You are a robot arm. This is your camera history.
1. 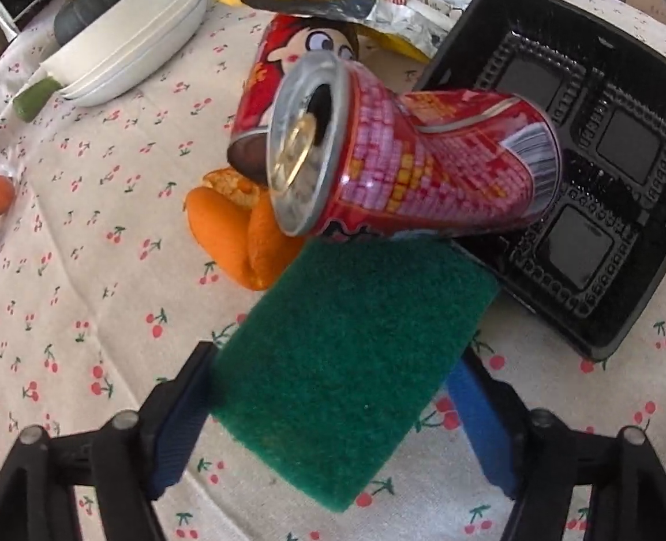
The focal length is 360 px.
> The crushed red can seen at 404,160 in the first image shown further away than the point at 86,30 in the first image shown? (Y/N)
N.
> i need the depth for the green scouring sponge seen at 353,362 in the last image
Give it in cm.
9 centimeters.
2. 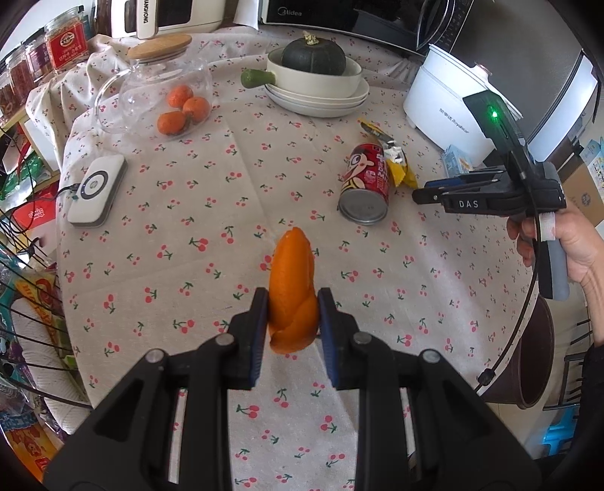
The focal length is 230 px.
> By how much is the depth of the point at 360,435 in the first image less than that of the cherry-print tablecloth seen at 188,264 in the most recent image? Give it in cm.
10 centimeters.
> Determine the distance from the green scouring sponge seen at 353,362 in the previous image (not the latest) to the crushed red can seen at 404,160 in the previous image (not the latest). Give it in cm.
5 centimeters.
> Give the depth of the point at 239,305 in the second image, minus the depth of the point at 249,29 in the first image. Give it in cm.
-6 centimeters.
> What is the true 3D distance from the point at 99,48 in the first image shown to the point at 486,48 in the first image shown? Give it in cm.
27 centimeters.
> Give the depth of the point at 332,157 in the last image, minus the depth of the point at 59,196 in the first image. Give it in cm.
8 centimeters.
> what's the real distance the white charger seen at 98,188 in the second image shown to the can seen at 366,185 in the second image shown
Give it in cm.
29 centimeters.
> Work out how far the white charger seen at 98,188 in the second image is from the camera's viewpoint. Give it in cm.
19 centimeters.
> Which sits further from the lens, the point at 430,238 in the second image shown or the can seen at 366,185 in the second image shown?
The point at 430,238 in the second image shown.
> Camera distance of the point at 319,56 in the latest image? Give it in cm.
25 centimeters.
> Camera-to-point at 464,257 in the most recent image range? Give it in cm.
24 centimeters.
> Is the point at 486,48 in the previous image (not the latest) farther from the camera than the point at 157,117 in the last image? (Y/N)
N.
